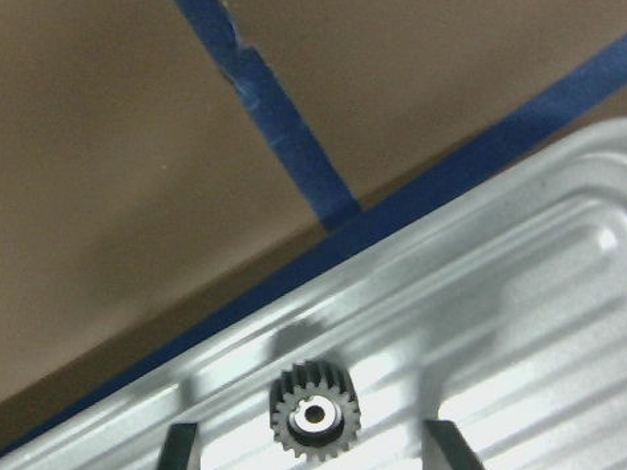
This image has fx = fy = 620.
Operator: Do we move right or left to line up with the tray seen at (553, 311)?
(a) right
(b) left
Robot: (a)
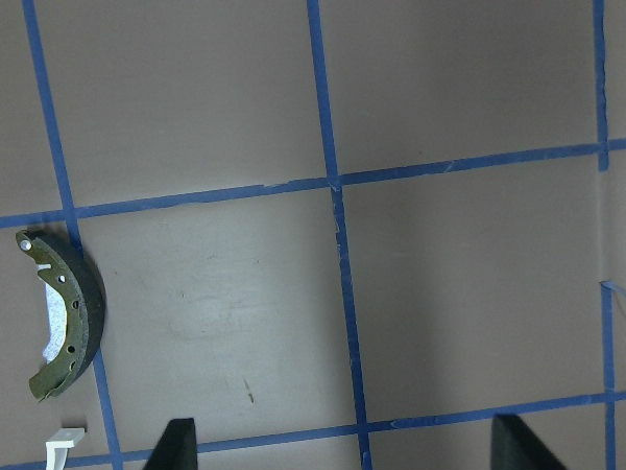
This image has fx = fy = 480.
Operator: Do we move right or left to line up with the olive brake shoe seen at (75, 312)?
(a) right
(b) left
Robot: (b)
